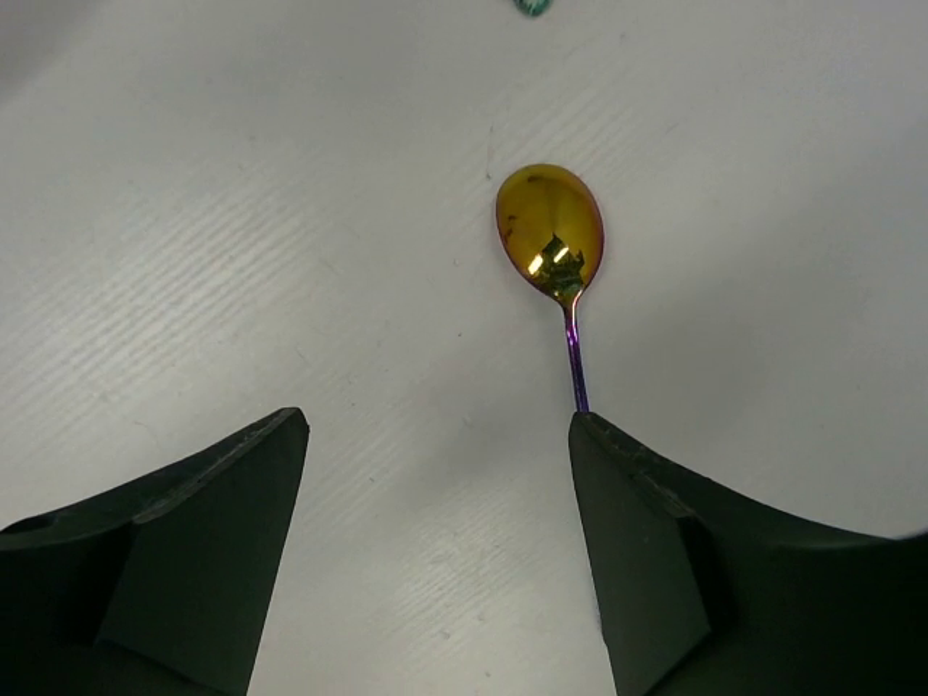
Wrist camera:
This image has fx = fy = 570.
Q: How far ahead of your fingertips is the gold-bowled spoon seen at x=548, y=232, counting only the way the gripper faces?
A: 8.7 centimeters
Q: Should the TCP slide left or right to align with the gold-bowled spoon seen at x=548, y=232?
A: right
